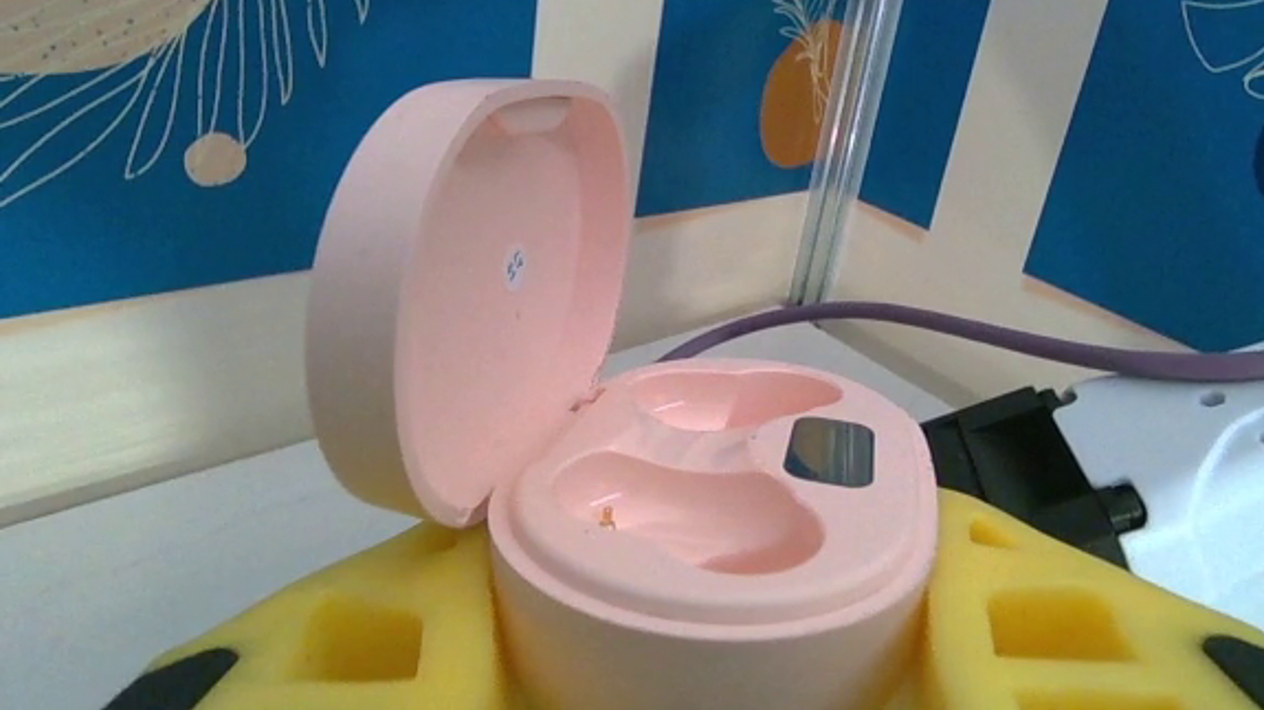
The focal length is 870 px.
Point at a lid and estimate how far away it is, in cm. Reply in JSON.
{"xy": [475, 229], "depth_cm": 8.8}
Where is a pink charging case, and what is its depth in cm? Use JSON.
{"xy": [715, 526], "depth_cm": 7.9}
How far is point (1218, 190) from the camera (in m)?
0.705
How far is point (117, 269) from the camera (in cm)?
53.3
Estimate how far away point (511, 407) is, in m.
0.094
